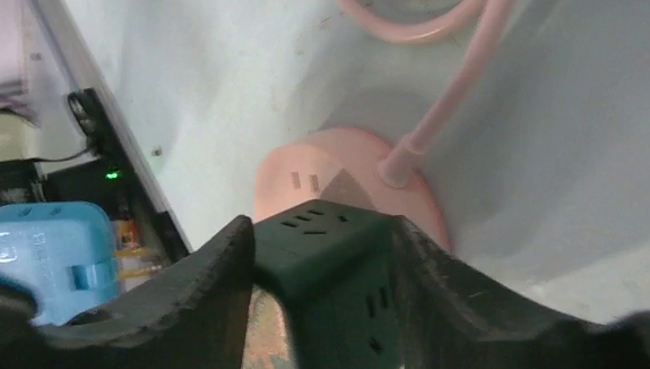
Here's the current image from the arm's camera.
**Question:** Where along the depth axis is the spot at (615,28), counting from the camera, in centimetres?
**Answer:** The spot at (615,28) sits about 13cm away.

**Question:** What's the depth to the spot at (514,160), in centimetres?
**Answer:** It's 16cm away.

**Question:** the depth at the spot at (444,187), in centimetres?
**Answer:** The camera is 19cm from the spot at (444,187).

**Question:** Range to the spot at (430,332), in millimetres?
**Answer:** Approximately 89mm.

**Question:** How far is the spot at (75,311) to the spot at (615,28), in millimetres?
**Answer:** 250mm or so.

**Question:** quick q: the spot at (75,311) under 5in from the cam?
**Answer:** no

